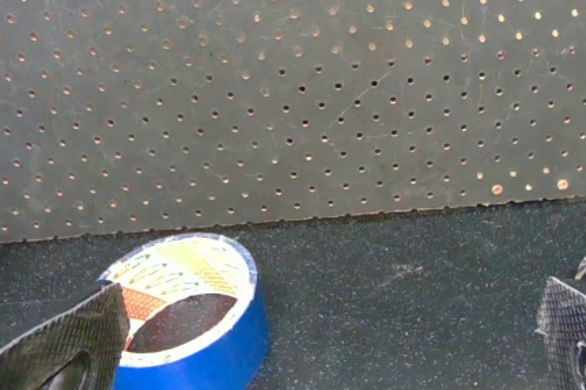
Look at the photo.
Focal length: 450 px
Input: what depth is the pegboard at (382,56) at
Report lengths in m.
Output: The pegboard appears at a camera distance of 0.310m.
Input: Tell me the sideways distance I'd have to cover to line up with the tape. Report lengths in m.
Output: Lining my fingers up with the tape takes a sideways move of 0.090m to the left.
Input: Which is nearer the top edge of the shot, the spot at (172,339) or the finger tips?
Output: The finger tips are closer to the top edge than the spot at (172,339).
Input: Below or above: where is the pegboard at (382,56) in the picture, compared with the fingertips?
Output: In the picture, the pegboard at (382,56) is above the fingertips.
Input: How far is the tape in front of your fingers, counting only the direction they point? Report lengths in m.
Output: The tape lies ahead of the gripper tips, along the gripper axis, by 0.132m.
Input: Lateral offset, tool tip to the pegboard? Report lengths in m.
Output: To line the gripper up with the pegboard, it needs to move 0.030m to the right.
